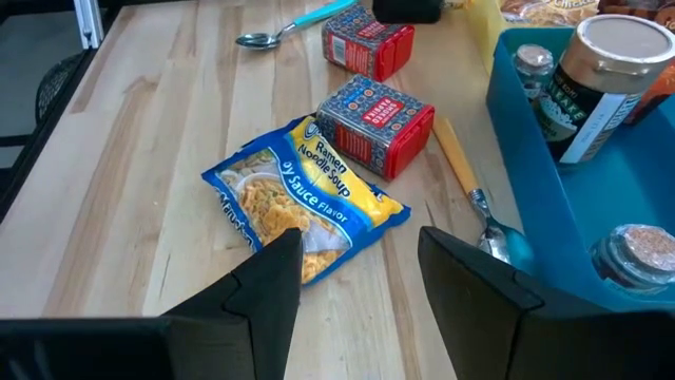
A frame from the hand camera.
How far into the scene is the blue ramen packet at (x=301, y=202), counting from the camera?

The blue ramen packet at (x=301, y=202) sits about 253 millimeters away.

If I drew a straight line from the surface at (x=277, y=242) to the blue ramen packet at (x=301, y=202), how long would it be?

Just about 160 millimeters.

Along the viewing direction, how far away is the orange-handled spoon at (x=464, y=169)?

About 298 millimeters from the camera.

What is the depth value of the surface at (x=25, y=44)?

Roughly 2024 millimeters.

distance from camera to the surface at (x=277, y=242)?

Estimated at 93 millimeters.

Any idea how far the surface at (x=335, y=322) is from the orange-handled spoon at (x=464, y=169)?

Straight line: 168 millimeters.

Give the depth of the surface at (x=379, y=57) relative to the camera.

The surface at (x=379, y=57) sits about 353 millimeters away.

distance camera the surface at (x=263, y=94)

Estimated at 380 millimeters.

